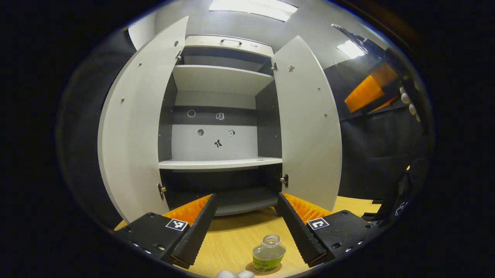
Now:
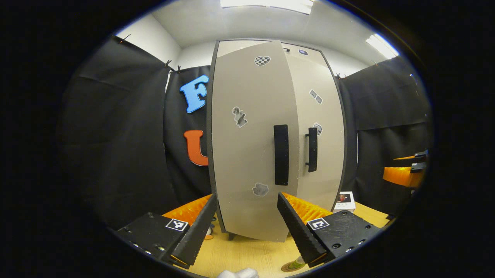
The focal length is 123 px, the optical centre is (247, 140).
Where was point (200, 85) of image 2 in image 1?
hidden
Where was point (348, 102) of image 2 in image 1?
hidden
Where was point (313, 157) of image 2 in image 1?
moved
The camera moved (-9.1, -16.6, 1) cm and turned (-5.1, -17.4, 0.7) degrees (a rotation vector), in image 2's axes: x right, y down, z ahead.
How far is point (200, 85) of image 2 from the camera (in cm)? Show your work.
Match in image 1: hidden, so can't triangulate
Depth by eye ≈ 95.5 cm
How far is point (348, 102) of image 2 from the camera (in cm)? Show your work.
Match in image 1: hidden, so can't triangulate
Depth by eye ≈ 75.8 cm
